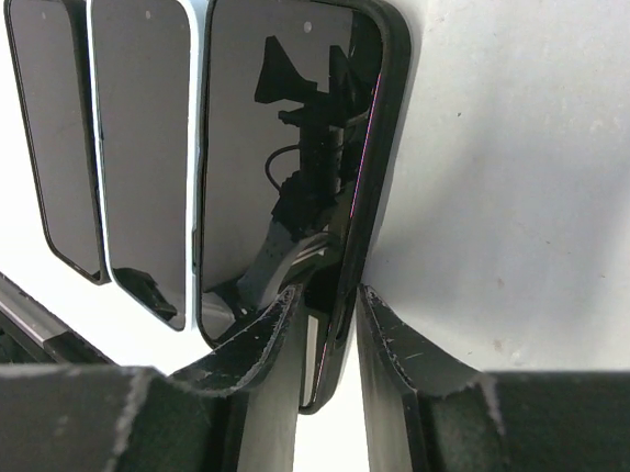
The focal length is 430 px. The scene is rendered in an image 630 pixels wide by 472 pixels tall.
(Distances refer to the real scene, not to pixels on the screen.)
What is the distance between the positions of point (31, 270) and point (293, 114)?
32.4cm

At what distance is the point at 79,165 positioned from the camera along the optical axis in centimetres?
23.3

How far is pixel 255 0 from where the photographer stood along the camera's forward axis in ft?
0.443

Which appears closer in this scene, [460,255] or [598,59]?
[598,59]

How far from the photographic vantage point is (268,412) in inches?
2.64

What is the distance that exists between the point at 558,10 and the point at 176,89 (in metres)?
0.132

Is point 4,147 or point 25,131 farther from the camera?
point 4,147

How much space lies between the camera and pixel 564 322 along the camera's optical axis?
11.3cm

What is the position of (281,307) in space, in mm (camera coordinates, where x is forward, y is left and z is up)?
(118, 9, -20)

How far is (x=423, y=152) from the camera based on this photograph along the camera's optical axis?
126mm

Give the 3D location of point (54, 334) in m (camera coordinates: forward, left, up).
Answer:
(0.363, 0.218, -0.082)

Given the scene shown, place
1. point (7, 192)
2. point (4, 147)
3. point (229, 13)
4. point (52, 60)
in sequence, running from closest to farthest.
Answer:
point (229, 13)
point (52, 60)
point (4, 147)
point (7, 192)

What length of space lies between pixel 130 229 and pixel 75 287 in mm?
127

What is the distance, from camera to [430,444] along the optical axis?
4.6cm

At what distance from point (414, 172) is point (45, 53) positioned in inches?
8.04

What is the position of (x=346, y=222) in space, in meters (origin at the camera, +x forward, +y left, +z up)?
(0.136, -0.010, 0.004)

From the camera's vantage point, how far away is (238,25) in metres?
0.142

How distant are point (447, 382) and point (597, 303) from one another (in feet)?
0.213

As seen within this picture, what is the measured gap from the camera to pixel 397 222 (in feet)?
0.450

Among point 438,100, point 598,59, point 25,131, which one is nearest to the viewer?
point 598,59

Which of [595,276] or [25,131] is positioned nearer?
[595,276]

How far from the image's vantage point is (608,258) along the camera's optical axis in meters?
0.103

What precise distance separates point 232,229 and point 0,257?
0.342m
